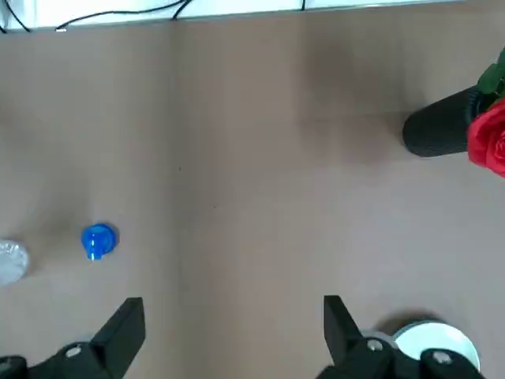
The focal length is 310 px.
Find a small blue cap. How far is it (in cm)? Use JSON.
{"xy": [99, 240], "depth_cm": 60.0}
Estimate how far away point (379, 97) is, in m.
0.621
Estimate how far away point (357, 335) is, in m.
0.105
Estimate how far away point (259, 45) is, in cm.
61.9
